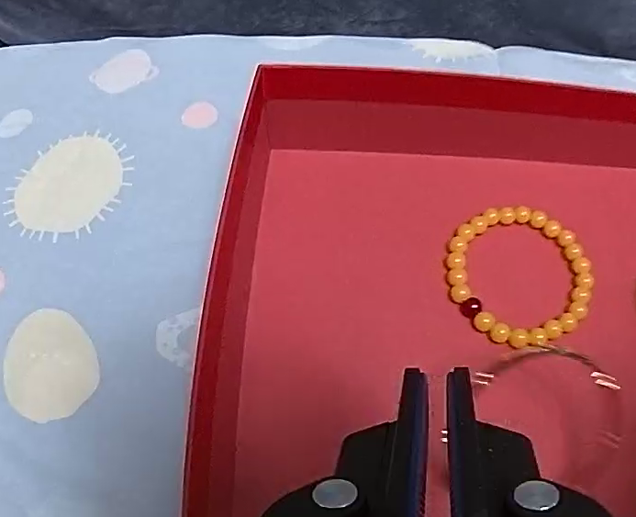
(1) the depth at the spot at pixel (142, 442), in cm? Round it.
Solution: ~19 centimetres
(2) Depth reading at the spot at pixel (580, 478), in cm? Round it.
Solution: ~17 centimetres
(3) As seen in the photo, which lies farther from the camera: the spot at pixel (616, 130) or the spot at pixel (112, 412)?
Solution: the spot at pixel (616, 130)
(4) Can you tell me which is farther away, the spot at pixel (506, 199) or the spot at pixel (312, 29)?
Solution: the spot at pixel (312, 29)
(5) Along the viewing direction, how far away is the spot at pixel (217, 202), in cm? Round it.
Solution: ~25 centimetres
